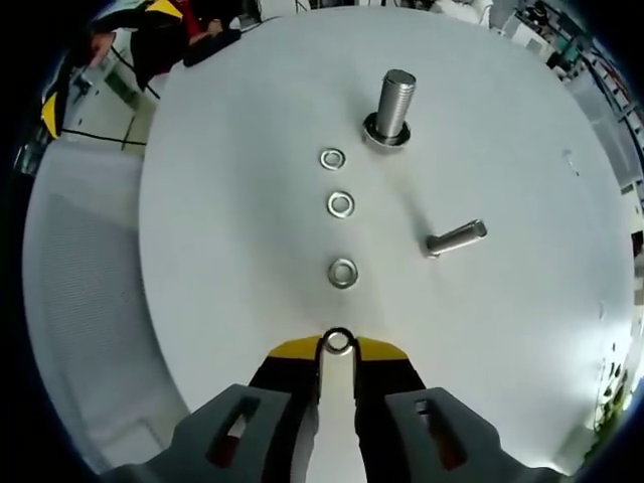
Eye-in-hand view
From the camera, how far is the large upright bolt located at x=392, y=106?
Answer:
The camera is 4.2 inches from the large upright bolt located at x=392, y=106.
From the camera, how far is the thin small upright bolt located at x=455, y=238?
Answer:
The camera is 4.0 inches from the thin small upright bolt located at x=455, y=238.
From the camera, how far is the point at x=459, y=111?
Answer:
The camera is 6.2 inches from the point at x=459, y=111.
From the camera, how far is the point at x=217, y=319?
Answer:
The camera is 5.5 inches from the point at x=217, y=319.
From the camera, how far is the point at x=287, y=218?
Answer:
The camera is 5.8 inches from the point at x=287, y=218.
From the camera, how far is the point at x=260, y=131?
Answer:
The camera is 6.4 inches from the point at x=260, y=131.
